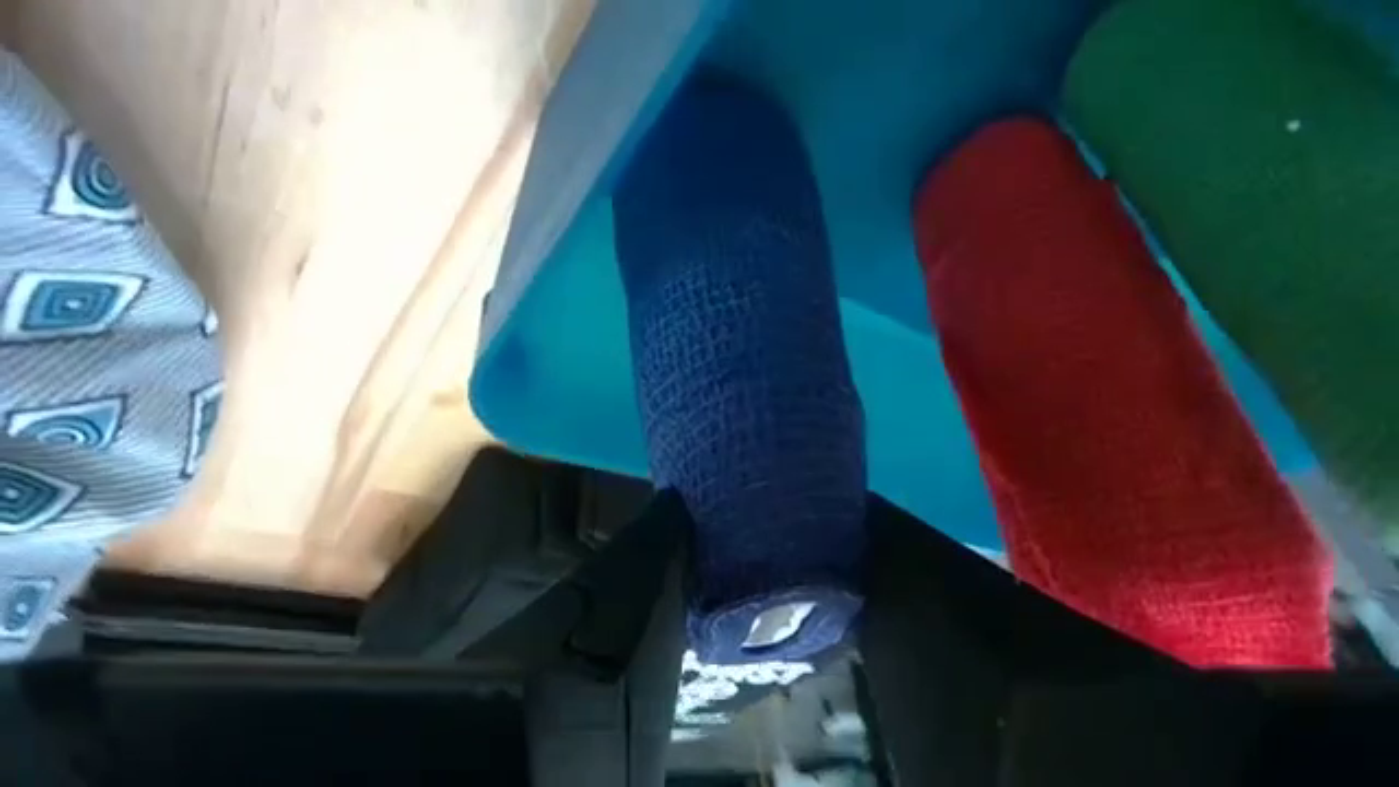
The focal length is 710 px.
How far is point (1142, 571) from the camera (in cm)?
10.1
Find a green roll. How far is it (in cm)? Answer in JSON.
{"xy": [1247, 178], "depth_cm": 11.2}
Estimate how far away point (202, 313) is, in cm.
15.1
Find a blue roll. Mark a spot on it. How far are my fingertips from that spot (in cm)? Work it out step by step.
Where the fingertips would meet: at (768, 517), depth ≈ 10.9 cm
Blue roll: at (744, 374), depth ≈ 9.9 cm
Forward = object depth − fingertip depth = 9.9 − 10.9 = -1.0 cm
Right of the fingertips ≈ -0.4 cm
Down from the fingertips ≈ -2.1 cm
Straight-line distance = √(forward² + right² + down²) = √((-1.0)² + (-0.4)² + (-2.1)²) = 2.4 cm
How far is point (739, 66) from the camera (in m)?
0.142
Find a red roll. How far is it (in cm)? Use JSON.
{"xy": [1094, 416], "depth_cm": 11.6}
